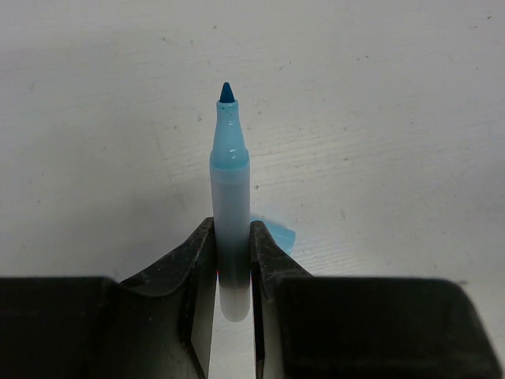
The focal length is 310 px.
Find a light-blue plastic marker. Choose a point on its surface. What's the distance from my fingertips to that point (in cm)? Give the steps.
Where the fingertips would meet: at (235, 227), depth ~ 14.9 cm
Light-blue plastic marker: at (230, 178), depth ~ 10.6 cm
Forward = object depth - fingertip depth = 10.6 - 14.9 = -4.3 cm
Right of the fingertips ~ 0.0 cm
Down from the fingertips ~ -2.2 cm
Distance = sqrt(forward**2 + right**2 + down**2) = sqrt((-4.3)**2 + 0.0**2 + (-2.2)**2) = 4.8 cm
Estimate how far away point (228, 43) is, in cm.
22.2
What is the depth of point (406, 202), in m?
0.242
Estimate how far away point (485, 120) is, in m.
0.255
